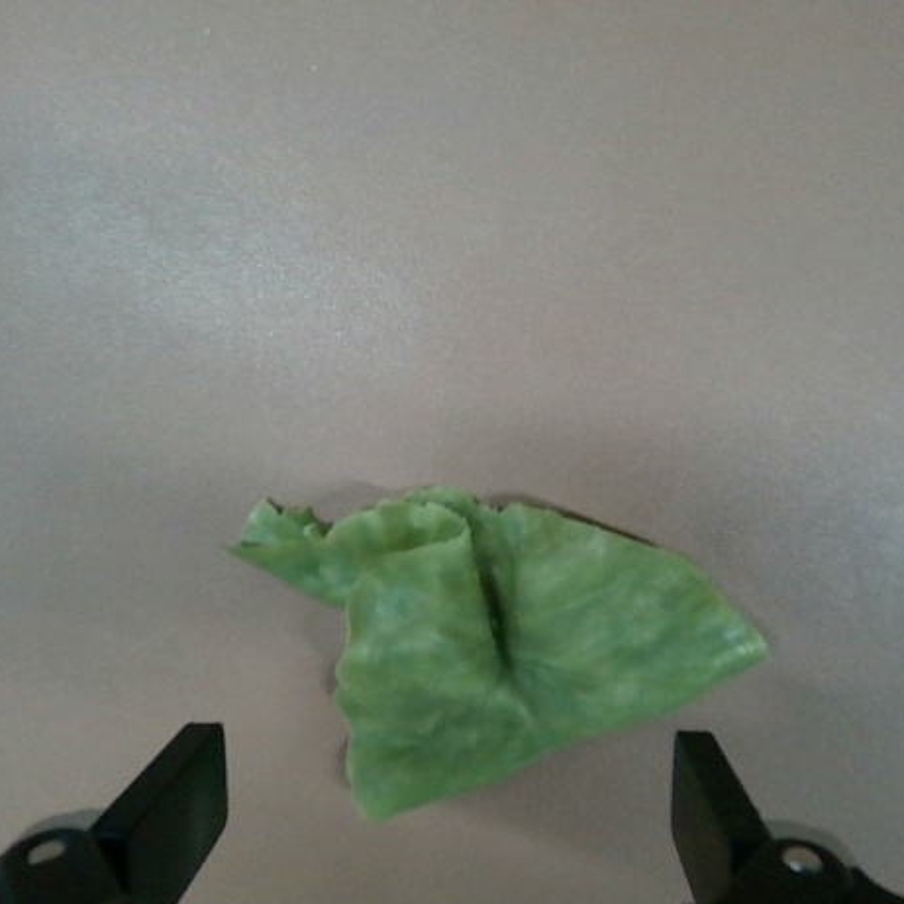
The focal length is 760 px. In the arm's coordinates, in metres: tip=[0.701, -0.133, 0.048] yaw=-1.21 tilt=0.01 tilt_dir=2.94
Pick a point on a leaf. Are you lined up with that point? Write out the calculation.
Leaf: at (512, 648)
Going straight down, the gripper lands at: (461, 694)
Error right in the picture ≈ 0.015 m
Error up in the picture ≈ 0.011 m
Picture right, in the arm's axes = (cos(yaw), sin(yaw)) = (cos(-1.21), sin(-1.21)) = (0.353, -0.936)
Picture up, in the arm's axes = (-sin(yaw), cos(yaw)) = (0.936, 0.353)
Move = error right × picture right + error up × picture up = 0.015 × (0.353, -0.936) + 0.011 × (0.936, 0.353) = (0.016, -0.010) m
New position = tip + move = (0.701, -0.133) + (0.016, -0.010) = (0.717, -0.143) m
Distance to move = √(0.016² + (-0.010)²) = 0.019 m
Lined up (within 0.02 m)? 0.019 < 0.02, so yes
